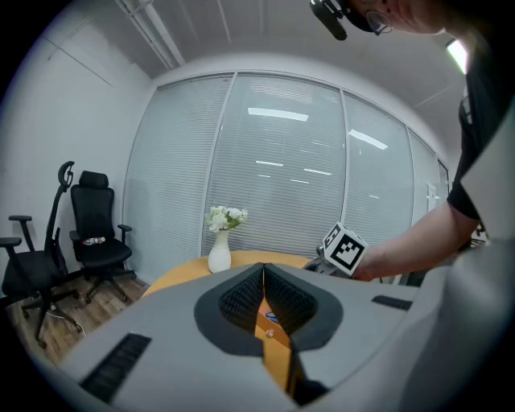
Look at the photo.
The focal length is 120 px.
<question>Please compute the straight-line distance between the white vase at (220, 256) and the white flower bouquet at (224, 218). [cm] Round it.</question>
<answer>Approximately 17 centimetres</answer>
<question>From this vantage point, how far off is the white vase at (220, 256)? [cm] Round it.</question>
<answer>Approximately 48 centimetres</answer>
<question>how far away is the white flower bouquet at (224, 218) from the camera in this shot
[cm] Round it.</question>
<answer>Approximately 45 centimetres</answer>
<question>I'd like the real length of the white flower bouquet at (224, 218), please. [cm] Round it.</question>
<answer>Approximately 16 centimetres</answer>
